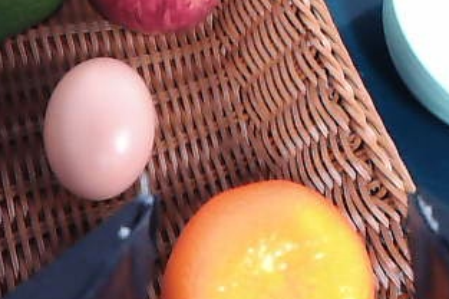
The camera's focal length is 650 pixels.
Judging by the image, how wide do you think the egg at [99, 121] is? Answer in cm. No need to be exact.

Approximately 4 cm

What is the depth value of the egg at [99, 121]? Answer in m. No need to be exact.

Approximately 0.25 m

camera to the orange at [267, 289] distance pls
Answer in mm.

Approximately 223 mm

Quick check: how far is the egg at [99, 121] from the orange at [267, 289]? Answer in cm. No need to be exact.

Approximately 9 cm

